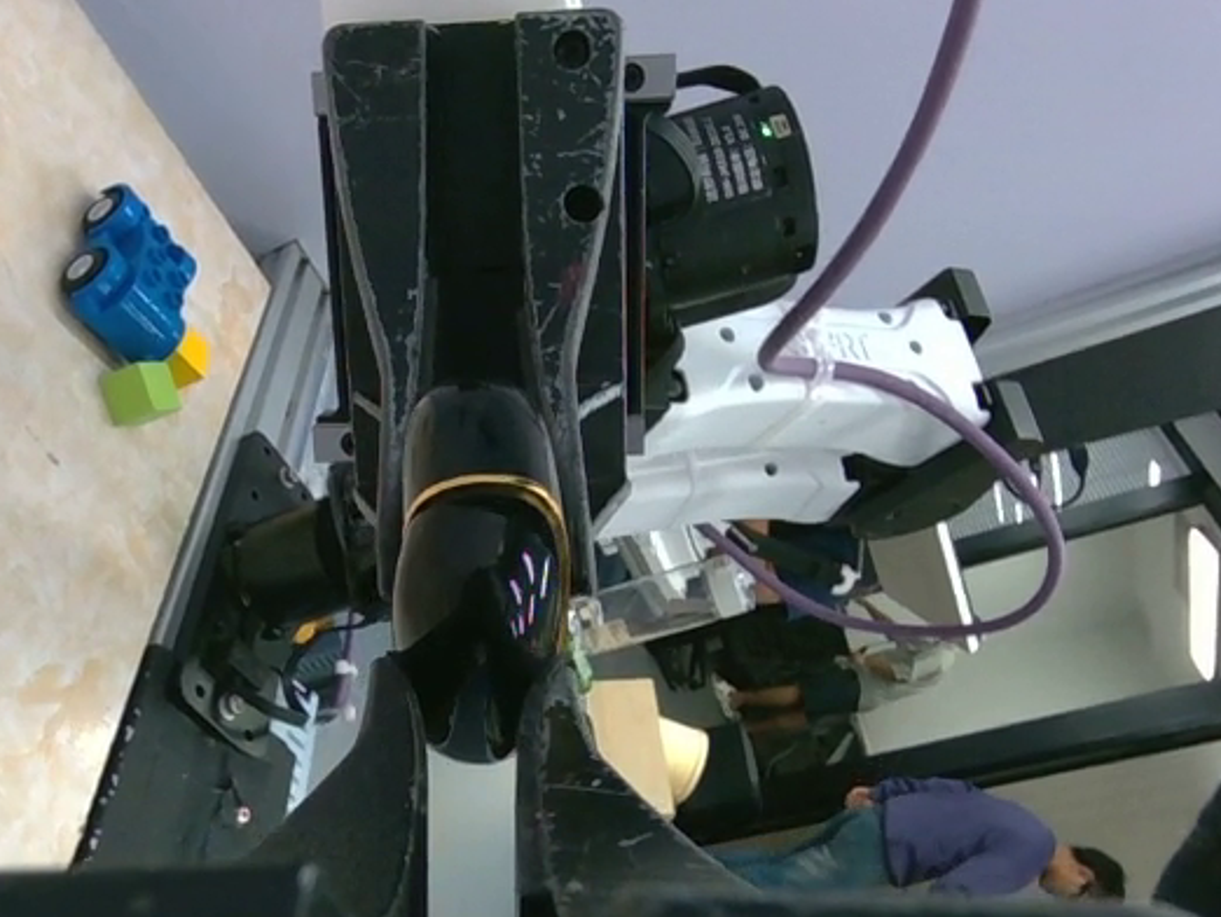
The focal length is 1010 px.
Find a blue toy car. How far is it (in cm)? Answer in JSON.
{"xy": [127, 277], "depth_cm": 49.5}
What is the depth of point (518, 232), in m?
0.199
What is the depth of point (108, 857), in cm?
41.5
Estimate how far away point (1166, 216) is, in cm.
72.7
